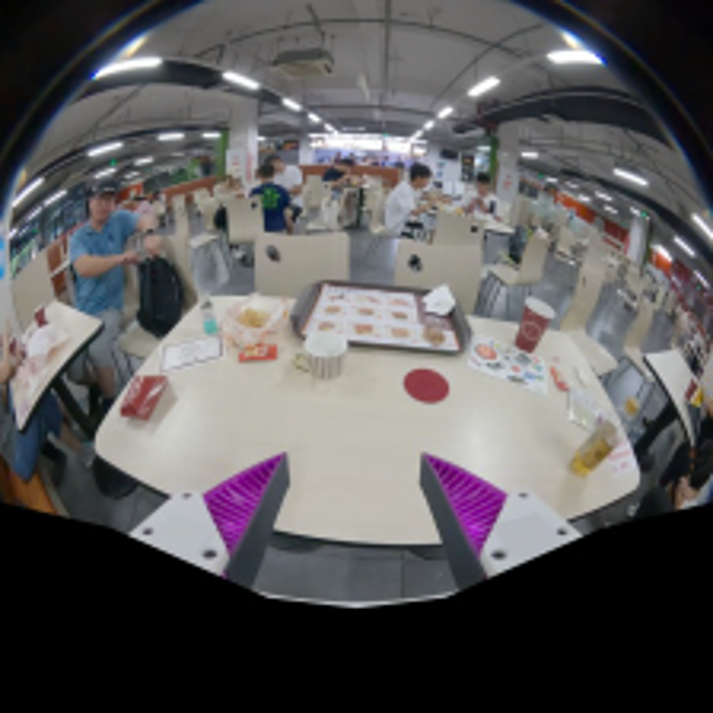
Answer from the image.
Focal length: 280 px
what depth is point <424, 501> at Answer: Around 34.7 centimetres.
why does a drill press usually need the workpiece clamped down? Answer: Clamping stops the bit from grabbing the workpiece and spinning it.
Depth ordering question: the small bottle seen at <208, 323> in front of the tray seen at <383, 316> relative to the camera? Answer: Yep.
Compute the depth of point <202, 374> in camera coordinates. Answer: Around 51.0 centimetres.
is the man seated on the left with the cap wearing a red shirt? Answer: No, his shirt is blue.
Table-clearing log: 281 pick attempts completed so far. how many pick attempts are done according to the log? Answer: The log says 281 pick attempts have been completed.
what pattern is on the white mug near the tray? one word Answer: Striped
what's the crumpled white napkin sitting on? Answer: It's on the far right corner of the dark-rimmed tray.
